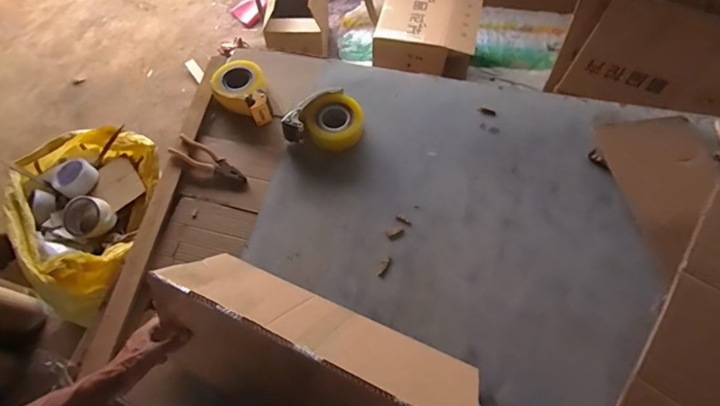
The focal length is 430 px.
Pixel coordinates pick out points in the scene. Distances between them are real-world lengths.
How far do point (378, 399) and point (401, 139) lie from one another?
59.3 cm

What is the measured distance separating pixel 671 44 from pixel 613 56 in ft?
0.585

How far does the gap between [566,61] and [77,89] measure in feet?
7.585

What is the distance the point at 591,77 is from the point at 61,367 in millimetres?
1915

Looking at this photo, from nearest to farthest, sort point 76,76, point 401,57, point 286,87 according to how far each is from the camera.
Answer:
point 286,87 < point 401,57 < point 76,76

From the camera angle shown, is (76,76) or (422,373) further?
(76,76)

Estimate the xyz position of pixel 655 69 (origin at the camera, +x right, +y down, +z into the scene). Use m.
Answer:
(1.111, -0.500, 1.644)

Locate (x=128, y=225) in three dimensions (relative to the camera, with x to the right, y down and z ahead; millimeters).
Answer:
(-525, 51, 960)

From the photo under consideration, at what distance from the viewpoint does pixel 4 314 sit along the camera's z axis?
1.391m

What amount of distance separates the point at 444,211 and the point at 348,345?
0.366 m

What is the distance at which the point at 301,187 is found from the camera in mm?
924

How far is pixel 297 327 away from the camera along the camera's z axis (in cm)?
63.3

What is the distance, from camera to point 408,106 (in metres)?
1.036

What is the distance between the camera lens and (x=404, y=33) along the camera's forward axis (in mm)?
1836

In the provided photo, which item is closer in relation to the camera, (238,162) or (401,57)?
(238,162)

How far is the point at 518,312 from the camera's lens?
0.773 m

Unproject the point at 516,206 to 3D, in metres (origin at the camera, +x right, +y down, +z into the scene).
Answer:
(0.319, 0.008, 0.886)

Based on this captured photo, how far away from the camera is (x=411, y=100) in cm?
104.3

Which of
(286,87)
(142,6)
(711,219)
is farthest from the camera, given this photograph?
(142,6)

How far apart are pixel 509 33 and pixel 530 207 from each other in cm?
158.7

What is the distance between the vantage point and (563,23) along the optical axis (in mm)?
2144

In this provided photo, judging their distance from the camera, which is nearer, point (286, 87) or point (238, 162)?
point (238, 162)

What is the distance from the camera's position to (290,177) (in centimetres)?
93.5
